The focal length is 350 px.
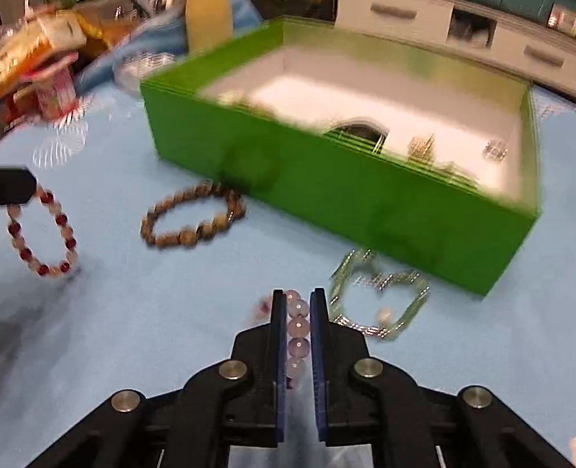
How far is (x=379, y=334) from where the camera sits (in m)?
0.18

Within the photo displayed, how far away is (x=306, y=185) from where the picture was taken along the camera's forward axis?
0.21 meters

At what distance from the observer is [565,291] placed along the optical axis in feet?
0.62

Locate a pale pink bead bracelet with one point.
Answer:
(297, 330)

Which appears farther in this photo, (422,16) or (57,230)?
(422,16)

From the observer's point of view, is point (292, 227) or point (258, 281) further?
point (292, 227)

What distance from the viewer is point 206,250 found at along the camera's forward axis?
0.726ft

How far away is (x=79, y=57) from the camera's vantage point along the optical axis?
16.79 inches

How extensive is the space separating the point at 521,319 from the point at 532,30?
1830 mm

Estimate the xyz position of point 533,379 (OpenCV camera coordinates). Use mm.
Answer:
(138, 86, 153)

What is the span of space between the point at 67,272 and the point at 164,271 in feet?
0.24

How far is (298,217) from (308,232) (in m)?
0.01

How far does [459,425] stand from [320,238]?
0.17m

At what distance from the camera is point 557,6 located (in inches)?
48.51

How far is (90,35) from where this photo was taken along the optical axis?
0.40 m

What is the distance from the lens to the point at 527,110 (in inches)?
9.14

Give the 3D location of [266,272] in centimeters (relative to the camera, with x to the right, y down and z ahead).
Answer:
(-1.3, 2.3, 21.0)
